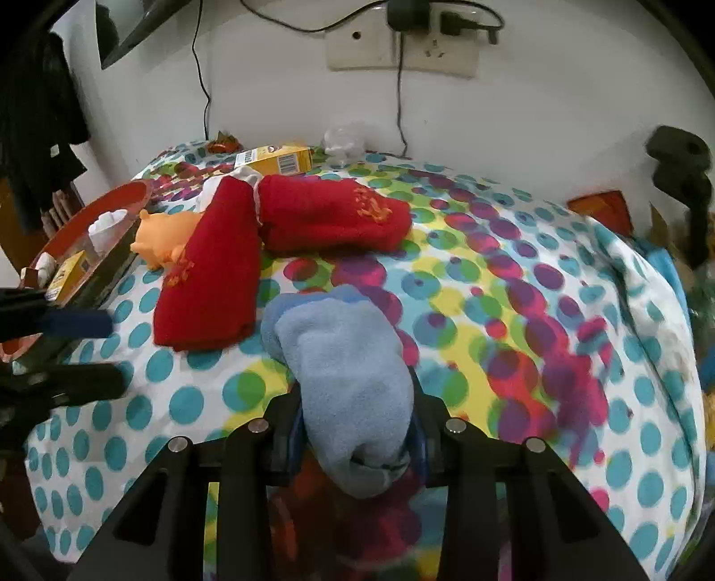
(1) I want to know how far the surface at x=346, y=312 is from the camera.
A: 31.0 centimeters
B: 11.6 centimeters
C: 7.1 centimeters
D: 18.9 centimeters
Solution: B
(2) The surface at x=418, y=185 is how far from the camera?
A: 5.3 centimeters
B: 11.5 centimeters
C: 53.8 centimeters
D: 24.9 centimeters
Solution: D
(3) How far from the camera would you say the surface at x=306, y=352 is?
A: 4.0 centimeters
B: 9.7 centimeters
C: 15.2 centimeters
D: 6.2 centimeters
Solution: B
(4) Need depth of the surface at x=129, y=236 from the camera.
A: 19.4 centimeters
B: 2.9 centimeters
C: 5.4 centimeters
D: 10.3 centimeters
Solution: A
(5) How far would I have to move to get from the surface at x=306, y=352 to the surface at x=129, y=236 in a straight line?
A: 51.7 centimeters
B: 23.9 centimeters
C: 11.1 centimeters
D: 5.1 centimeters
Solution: B
